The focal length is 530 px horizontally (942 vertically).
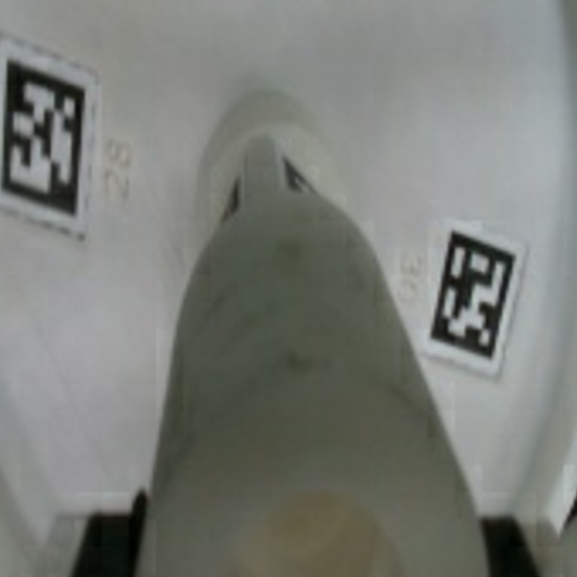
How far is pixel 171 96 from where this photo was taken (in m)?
0.145

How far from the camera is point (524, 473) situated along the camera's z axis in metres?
0.176

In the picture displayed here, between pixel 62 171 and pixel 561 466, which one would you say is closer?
pixel 62 171

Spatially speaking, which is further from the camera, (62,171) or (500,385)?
(500,385)

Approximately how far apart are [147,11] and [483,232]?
0.103 metres

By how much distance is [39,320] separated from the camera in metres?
0.153

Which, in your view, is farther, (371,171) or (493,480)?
(493,480)

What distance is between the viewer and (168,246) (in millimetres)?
153

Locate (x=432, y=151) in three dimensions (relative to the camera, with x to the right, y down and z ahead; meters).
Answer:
(0.041, -0.022, 0.155)

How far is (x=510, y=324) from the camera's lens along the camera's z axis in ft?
0.552

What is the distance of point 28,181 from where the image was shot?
0.145 metres

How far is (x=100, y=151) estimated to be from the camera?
14.6 cm

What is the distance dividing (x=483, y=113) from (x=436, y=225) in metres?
0.022

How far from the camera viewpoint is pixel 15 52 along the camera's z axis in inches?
5.47

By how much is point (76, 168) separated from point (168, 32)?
0.033 m

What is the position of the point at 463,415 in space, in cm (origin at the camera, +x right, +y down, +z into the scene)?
(5.5, 2.3, 17.3)

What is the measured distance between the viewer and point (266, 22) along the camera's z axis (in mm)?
144

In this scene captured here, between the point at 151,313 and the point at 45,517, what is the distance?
0.050m

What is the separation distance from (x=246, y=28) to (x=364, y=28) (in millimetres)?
33

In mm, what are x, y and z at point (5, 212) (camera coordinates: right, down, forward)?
(-78, -12, 146)
